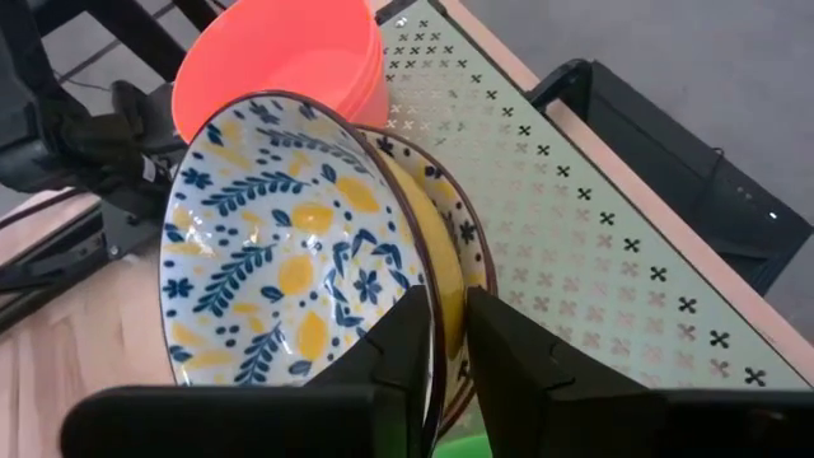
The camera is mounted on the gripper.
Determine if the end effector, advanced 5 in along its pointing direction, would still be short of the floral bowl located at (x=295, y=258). No.
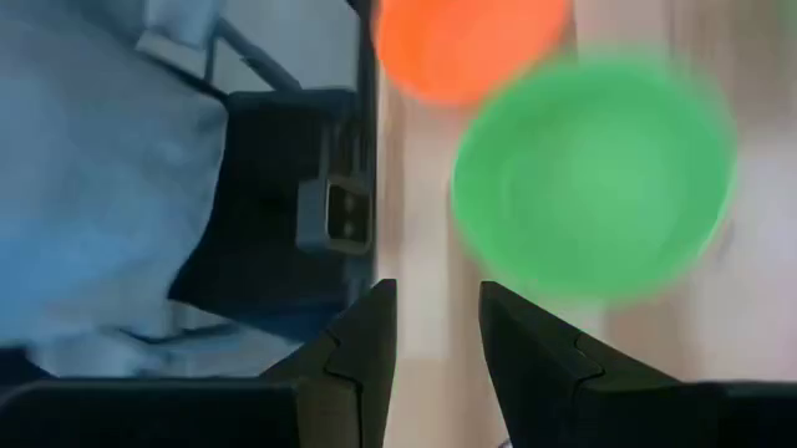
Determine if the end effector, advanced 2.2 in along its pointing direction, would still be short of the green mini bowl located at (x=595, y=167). Yes.
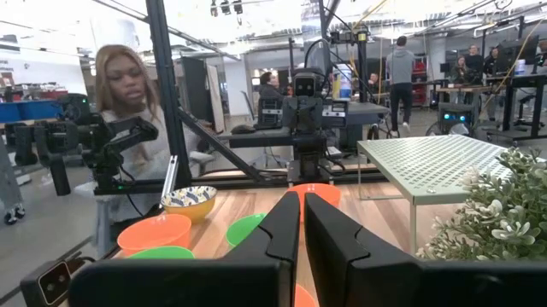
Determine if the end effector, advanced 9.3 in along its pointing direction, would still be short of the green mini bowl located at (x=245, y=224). Yes.
